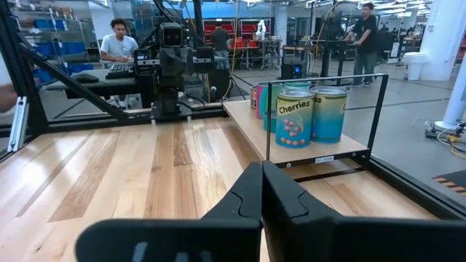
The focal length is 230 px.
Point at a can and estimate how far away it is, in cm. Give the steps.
Position in the image: (295, 101)
Endpoints: (293, 148), (296, 88)
Size in the image = √((296 - 293)² + (148 - 88)²) = 60 px
Real size ≈ 11.0 cm
Depth = focal length × real size / size in the image = 230 × 11.0 / 60 = 42.2 cm
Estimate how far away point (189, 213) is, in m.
0.349
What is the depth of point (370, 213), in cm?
33.7
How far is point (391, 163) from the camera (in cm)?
214.3
